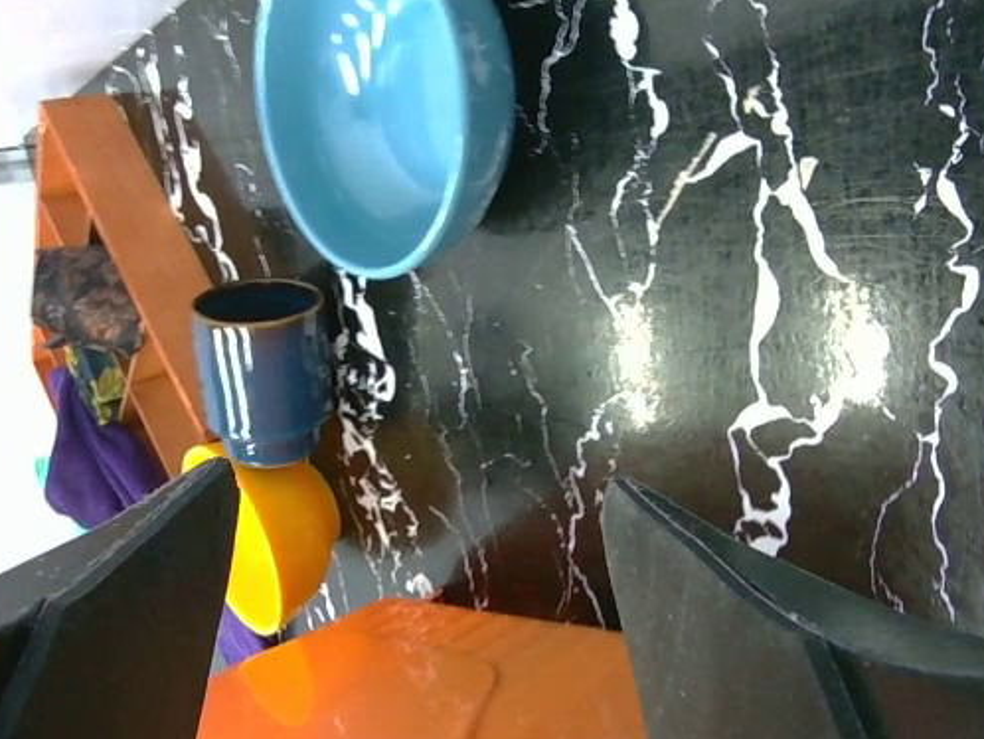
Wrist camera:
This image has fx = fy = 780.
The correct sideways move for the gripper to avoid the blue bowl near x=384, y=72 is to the right.
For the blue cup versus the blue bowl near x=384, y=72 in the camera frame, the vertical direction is down.
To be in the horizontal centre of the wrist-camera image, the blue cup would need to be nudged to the right.
